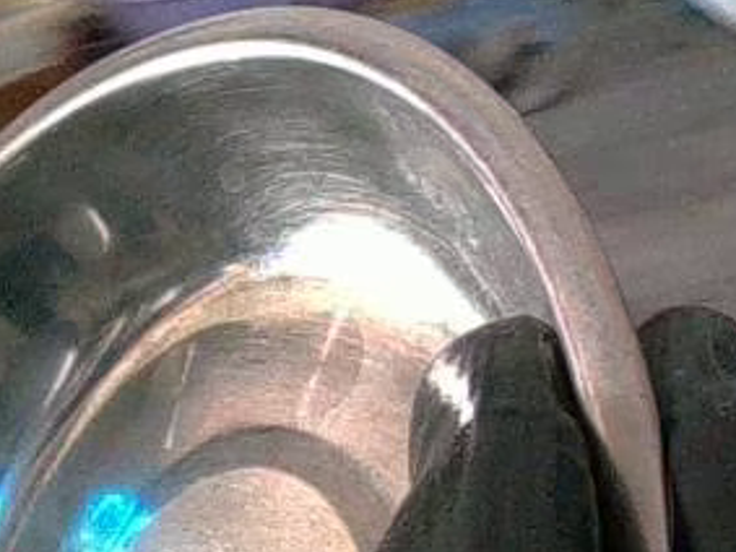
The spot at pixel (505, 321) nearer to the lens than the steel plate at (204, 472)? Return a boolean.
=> true
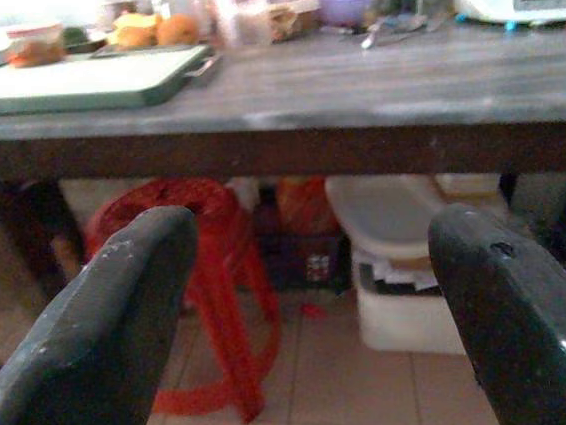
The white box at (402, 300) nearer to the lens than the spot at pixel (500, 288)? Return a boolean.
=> false
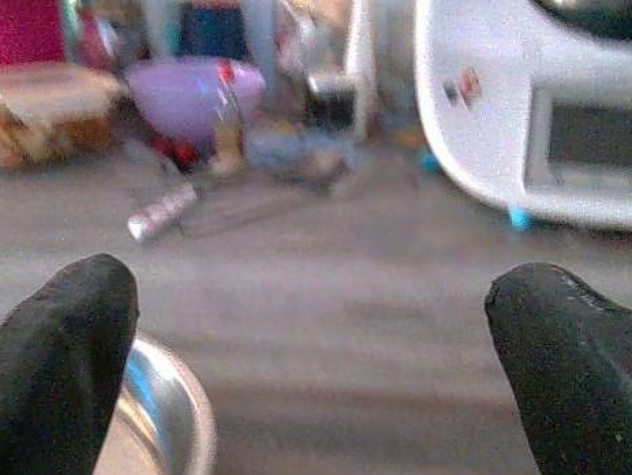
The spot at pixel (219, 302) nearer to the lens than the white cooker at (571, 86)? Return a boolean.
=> true
